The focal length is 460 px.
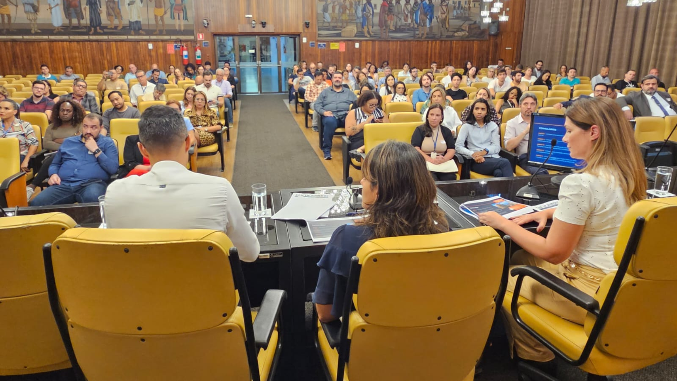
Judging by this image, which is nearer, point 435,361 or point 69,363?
point 435,361

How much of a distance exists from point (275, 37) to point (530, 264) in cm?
1322

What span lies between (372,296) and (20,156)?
4381mm

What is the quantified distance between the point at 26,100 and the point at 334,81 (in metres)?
4.38

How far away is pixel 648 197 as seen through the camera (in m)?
2.39

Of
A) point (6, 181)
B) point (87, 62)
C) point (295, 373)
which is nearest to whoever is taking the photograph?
point (295, 373)

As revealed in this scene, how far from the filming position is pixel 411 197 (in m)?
1.46

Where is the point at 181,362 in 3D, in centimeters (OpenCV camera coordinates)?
(-44, 49, 129)

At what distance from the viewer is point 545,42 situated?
14273mm

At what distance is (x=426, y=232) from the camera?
1477mm

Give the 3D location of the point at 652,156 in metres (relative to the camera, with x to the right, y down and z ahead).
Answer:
(2.95, -0.32, 4.28)

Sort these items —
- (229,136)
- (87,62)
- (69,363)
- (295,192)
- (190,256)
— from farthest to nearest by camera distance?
(87,62) → (229,136) → (295,192) → (69,363) → (190,256)

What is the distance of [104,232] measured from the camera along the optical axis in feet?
3.80

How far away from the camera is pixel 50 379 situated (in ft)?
6.68

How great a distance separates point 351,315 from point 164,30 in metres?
14.0

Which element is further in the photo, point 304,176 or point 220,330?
point 304,176

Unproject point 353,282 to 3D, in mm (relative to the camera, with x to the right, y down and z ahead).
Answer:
(41, 246, 1225)

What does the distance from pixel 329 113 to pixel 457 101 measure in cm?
183

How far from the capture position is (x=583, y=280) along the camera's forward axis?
5.96ft

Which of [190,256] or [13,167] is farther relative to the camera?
[13,167]

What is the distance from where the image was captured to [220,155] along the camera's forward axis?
5879 millimetres

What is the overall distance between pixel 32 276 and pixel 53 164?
2.66 m

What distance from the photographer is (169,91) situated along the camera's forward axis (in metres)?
8.11
